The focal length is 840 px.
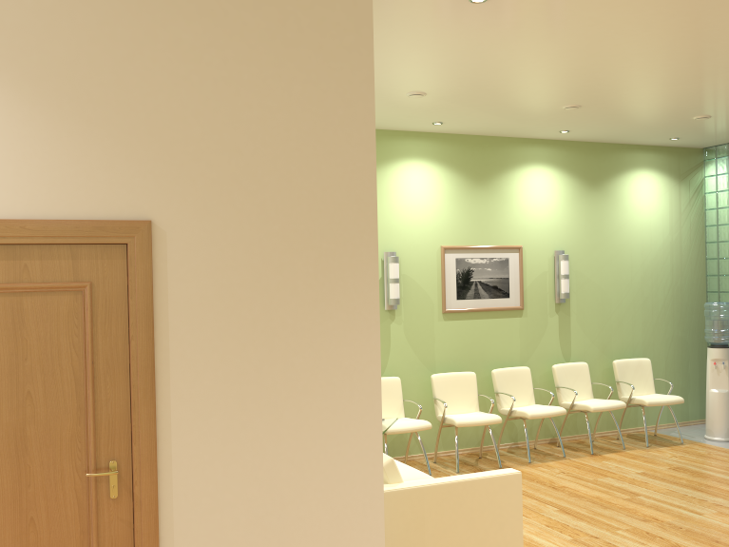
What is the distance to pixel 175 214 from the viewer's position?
360 centimetres

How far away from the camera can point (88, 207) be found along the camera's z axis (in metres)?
3.47

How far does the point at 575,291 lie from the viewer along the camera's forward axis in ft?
30.8

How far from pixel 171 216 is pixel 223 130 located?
1.44 feet

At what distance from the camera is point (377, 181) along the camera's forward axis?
27.7 ft

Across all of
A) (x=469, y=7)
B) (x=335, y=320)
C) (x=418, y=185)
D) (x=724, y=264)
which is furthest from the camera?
(x=724, y=264)

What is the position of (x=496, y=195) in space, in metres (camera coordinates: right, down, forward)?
(1.42, -0.83, 8.99)

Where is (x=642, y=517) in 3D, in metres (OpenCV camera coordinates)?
(2.10, 1.85, 6.28)

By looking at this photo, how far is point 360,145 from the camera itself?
12.9ft

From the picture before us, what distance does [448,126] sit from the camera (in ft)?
27.4

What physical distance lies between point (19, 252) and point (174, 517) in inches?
49.6

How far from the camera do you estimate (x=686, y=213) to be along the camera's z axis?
10.0 metres

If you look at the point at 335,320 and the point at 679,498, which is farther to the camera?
the point at 679,498

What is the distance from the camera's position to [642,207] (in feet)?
32.0

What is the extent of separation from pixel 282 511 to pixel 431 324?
5034 millimetres

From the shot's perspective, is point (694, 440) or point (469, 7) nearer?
point (469, 7)

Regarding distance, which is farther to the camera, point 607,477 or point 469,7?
point 607,477

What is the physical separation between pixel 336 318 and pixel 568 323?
597 cm

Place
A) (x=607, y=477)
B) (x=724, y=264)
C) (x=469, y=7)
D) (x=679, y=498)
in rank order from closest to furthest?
1. (x=469, y=7)
2. (x=679, y=498)
3. (x=607, y=477)
4. (x=724, y=264)

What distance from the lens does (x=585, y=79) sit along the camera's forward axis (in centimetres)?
644

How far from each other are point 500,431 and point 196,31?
6361 mm

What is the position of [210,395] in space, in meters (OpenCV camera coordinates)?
(-0.66, 0.52, 3.65)

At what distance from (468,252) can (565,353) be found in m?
1.66
